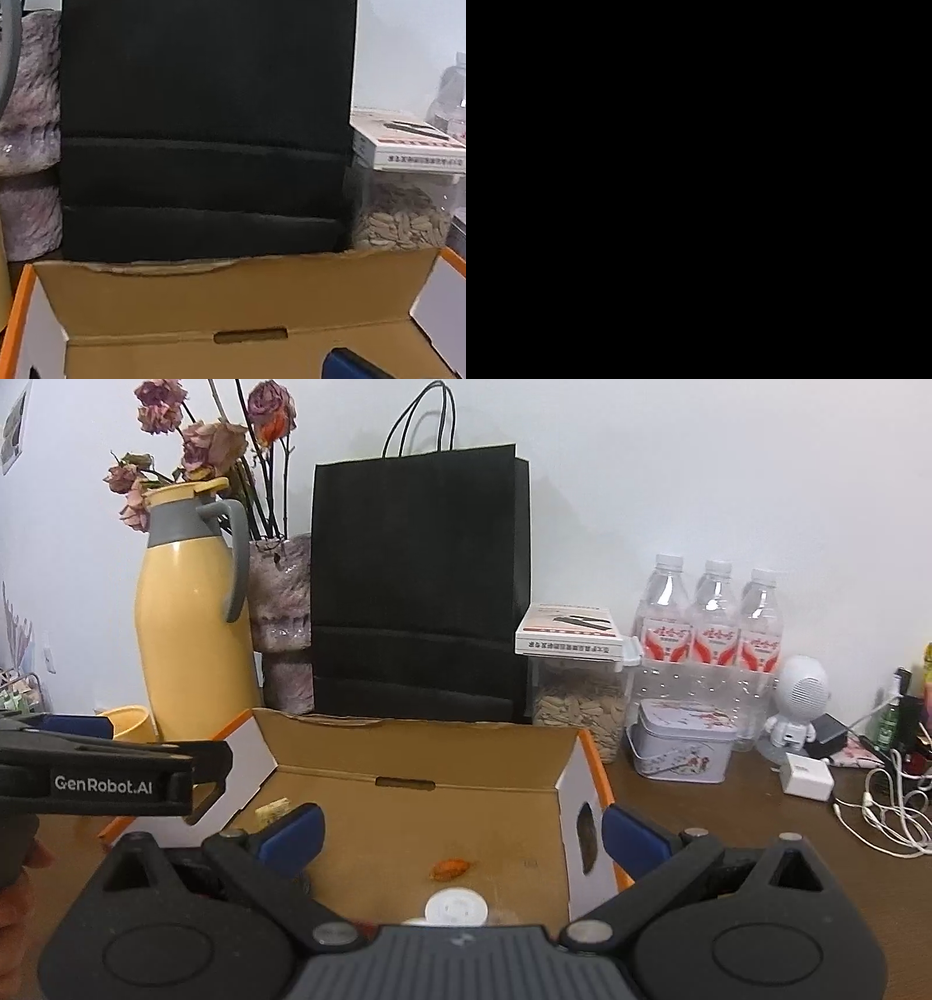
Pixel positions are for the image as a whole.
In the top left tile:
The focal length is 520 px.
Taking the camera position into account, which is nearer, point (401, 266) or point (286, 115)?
point (401, 266)

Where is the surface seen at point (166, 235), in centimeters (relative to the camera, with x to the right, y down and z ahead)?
(-6.1, 4.2, 47.0)

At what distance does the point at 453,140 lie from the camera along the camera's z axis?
0.432 meters

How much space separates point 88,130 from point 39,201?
0.295ft

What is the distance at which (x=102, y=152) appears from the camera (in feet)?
1.461

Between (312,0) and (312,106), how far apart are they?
0.298ft

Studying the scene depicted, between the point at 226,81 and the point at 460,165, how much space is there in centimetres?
21.4

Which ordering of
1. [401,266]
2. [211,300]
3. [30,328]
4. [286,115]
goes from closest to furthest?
[30,328]
[211,300]
[401,266]
[286,115]

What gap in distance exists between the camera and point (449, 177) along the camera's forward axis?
1.438 ft

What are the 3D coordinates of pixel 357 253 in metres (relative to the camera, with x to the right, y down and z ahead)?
(0.097, 0.048, 0.388)

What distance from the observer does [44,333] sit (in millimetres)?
308

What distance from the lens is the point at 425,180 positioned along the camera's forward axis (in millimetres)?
449

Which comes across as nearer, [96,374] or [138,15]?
[96,374]

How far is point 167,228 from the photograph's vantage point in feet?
1.539

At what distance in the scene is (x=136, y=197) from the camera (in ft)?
1.511

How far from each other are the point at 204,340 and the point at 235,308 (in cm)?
3.5

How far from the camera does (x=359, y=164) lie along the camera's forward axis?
46.0cm

